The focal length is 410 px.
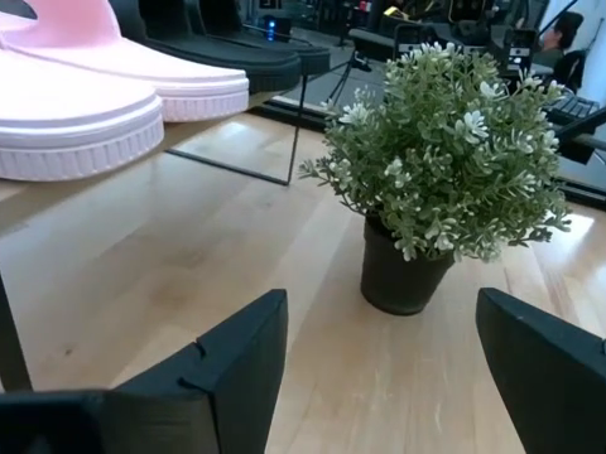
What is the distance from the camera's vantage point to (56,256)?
1.158ft

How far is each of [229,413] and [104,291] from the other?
0.962ft

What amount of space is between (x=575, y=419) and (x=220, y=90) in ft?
0.810

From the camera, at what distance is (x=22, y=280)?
0.323m

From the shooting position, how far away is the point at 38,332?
28.3cm

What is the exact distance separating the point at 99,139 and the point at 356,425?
210 mm

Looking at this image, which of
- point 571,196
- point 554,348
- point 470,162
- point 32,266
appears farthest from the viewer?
point 571,196

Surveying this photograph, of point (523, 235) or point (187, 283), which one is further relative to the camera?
point (187, 283)

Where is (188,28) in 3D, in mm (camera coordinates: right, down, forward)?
(-107, -188, 400)

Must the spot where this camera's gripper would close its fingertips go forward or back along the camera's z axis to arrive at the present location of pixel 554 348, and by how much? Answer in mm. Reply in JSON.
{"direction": "back", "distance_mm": 41}

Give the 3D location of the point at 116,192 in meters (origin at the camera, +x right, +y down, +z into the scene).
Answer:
(-0.196, -0.037, 0.455)

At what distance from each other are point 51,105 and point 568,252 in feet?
1.762

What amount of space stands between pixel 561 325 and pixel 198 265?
0.325m

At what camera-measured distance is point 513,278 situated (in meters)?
0.411

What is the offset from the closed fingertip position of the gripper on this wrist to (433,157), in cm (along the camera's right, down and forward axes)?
(6.0, -6.4, 14.0)

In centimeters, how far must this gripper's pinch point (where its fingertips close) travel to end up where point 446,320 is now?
26.3

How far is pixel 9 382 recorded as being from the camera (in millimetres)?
191

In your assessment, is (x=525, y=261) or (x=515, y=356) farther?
(x=525, y=261)

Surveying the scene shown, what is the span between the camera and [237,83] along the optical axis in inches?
10.65

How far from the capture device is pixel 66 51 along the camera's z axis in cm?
26.2

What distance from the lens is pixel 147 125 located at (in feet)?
0.630

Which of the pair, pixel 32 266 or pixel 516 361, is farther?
pixel 32 266

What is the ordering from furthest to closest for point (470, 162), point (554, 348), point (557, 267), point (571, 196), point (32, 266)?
1. point (571, 196)
2. point (557, 267)
3. point (32, 266)
4. point (470, 162)
5. point (554, 348)

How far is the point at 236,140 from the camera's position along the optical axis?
0.633 m

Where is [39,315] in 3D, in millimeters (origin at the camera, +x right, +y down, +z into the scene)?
(-178, 61, 295)

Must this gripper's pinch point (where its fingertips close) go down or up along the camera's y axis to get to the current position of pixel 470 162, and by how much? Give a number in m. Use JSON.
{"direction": "up", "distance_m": 0.060}

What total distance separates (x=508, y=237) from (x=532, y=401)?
0.200 meters
